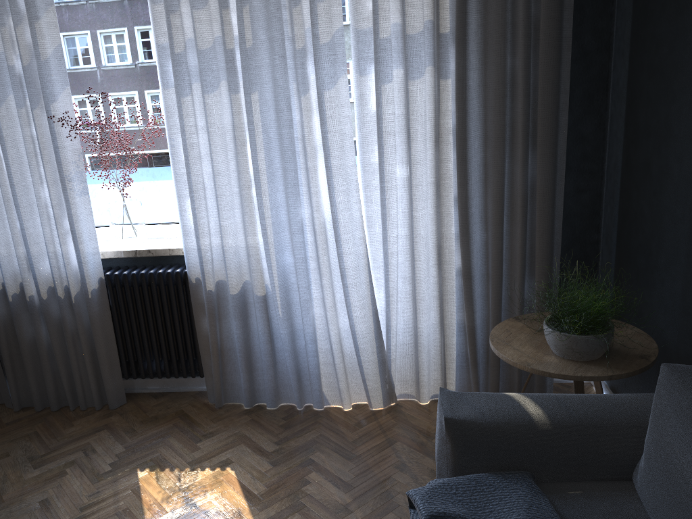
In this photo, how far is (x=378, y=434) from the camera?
9.26 feet

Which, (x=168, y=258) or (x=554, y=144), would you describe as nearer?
(x=554, y=144)

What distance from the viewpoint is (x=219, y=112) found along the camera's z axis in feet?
8.94

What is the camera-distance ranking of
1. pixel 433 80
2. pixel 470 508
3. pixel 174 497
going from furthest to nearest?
1. pixel 433 80
2. pixel 174 497
3. pixel 470 508

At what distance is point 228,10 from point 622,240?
79.2 inches

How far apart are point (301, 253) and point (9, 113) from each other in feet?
4.96

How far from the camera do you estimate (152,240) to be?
3279 millimetres

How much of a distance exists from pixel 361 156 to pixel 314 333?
2.94 feet

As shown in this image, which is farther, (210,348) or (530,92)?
(210,348)

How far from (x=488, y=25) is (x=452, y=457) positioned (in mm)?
1791

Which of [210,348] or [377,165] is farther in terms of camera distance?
[210,348]

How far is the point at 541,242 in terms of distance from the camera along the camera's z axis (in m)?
2.78

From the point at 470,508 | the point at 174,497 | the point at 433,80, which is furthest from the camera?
the point at 433,80

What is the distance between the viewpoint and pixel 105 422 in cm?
309

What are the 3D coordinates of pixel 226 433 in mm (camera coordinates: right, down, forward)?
(-584, 800, 2916)

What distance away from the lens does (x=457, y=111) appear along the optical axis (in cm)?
264

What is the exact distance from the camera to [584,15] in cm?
269

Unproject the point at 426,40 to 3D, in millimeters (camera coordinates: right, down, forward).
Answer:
(351, -991, 2603)

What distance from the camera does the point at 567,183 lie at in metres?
2.91

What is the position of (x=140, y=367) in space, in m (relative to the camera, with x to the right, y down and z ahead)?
(-1.09, 0.53, 3.19)

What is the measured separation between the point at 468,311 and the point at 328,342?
705 millimetres

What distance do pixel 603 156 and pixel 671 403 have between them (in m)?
1.64

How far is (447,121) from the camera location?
2.65 metres
